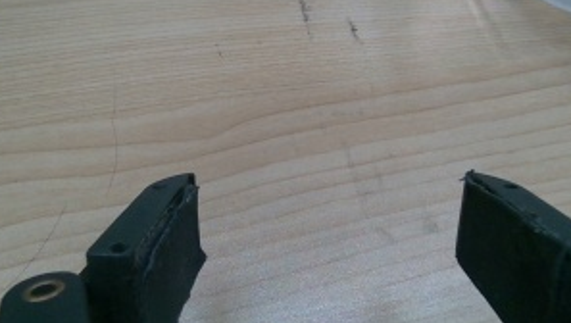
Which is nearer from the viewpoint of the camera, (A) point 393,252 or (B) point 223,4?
(A) point 393,252

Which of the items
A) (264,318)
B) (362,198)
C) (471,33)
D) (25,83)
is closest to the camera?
(264,318)

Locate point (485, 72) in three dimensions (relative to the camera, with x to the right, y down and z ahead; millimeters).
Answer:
(86, -38, 180)

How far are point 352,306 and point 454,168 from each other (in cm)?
6.5

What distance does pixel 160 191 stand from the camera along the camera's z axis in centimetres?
8.7

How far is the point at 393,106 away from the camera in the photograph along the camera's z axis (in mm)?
168

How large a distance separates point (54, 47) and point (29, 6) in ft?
0.105

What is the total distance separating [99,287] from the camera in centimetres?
6.6

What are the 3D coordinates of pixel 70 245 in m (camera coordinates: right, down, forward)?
(-0.069, 0.027, 0.132)

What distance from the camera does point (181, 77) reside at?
0.174 m

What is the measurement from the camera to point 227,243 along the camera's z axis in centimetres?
13.4

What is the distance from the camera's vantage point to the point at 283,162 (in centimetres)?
15.2

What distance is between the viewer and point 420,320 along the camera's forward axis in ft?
0.401

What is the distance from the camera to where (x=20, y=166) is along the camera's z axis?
0.147 meters

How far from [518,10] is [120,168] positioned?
0.196 meters

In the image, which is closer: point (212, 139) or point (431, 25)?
point (212, 139)

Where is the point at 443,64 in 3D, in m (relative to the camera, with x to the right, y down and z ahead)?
(0.068, -0.042, 0.182)

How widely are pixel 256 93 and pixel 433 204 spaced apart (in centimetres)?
8.0

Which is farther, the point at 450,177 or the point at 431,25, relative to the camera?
the point at 431,25

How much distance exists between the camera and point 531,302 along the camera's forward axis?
7.2 centimetres

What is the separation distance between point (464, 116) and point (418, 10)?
65mm

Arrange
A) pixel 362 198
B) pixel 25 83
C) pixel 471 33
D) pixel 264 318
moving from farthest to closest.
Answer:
pixel 471 33, pixel 25 83, pixel 362 198, pixel 264 318

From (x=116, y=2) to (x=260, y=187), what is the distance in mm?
121
